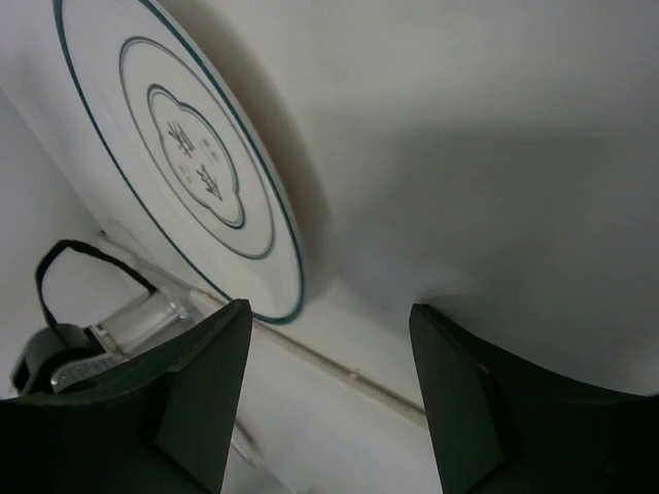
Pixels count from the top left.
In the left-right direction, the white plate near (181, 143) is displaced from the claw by 7cm left.
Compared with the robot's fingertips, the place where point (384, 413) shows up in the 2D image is lower.
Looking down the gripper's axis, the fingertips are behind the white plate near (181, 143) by 9cm.
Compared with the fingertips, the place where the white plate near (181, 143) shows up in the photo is higher.
